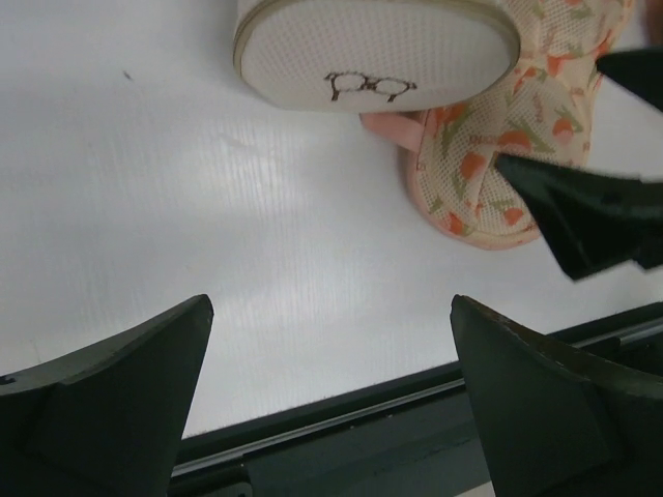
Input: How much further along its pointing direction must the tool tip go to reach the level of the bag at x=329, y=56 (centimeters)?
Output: Approximately 13.7 cm.
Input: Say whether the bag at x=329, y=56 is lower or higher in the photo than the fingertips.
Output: Higher.
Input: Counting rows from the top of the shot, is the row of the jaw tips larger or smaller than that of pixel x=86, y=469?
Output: Smaller.
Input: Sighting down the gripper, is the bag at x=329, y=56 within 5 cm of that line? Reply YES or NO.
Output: YES.
